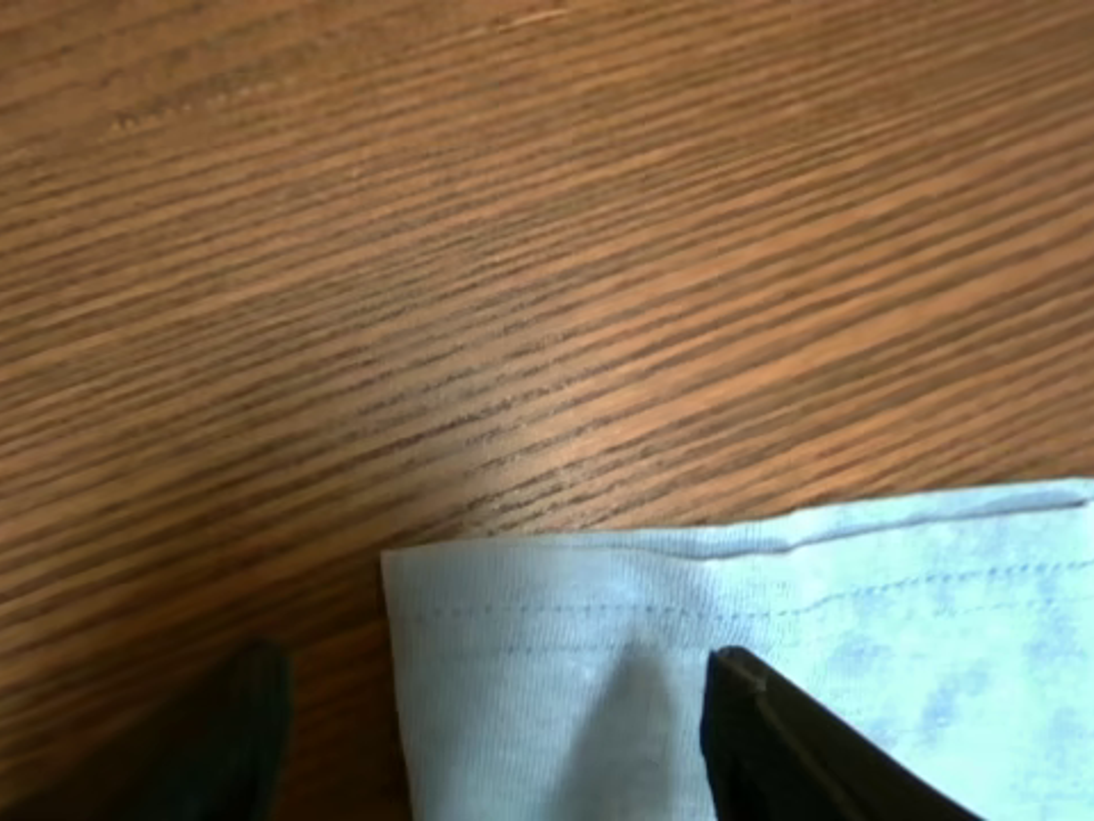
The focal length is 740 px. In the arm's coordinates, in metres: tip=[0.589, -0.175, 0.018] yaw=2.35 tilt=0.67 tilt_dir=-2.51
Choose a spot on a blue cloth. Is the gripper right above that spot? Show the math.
Blue cloth: at (992, 616)
Going straight down, the gripper lands at: (481, 656)
Gap right in the picture ≈ 0.088 m
Gap up in the picture ≈ 0.005 m
Picture right, in the arm's axes = (cos(yaw), sin(yaw)) = (cos(2.35), sin(2.35)) = (-0.703, 0.711)
Picture up, in the arm's axes = (-sin(yaw), cos(yaw)) = (-0.711, -0.703)
Move = gap right * picture right + gap up * picture up = 0.088 * (-0.703, 0.711) + 0.005 * (-0.711, -0.703) = (-0.065, 0.059) m
Goal = tip + move = (0.589, -0.175) + (-0.065, 0.059) = (0.524, -0.116) m
Length of the move = sqrt((-0.065)^2 + 0.059^2) = 0.088 m
Lined up (within 0.02 m)? 0.088 >= 0.02, so no
